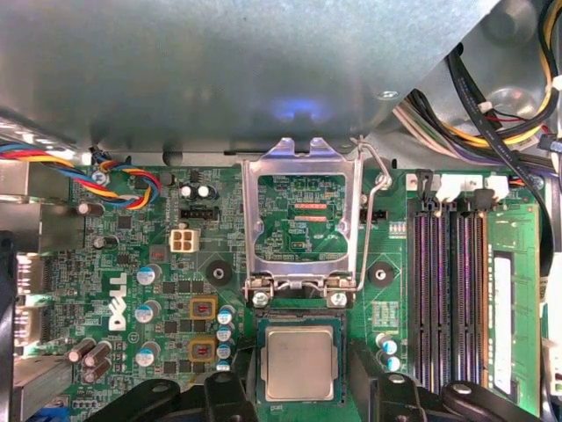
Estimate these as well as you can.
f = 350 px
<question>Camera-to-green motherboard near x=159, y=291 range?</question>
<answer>Approximately 16.1cm</answer>
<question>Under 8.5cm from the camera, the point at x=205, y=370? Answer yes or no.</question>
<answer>No</answer>
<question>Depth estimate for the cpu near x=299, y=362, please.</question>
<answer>Approximately 15.3cm</answer>
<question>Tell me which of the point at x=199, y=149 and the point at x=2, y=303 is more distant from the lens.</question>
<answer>The point at x=199, y=149</answer>
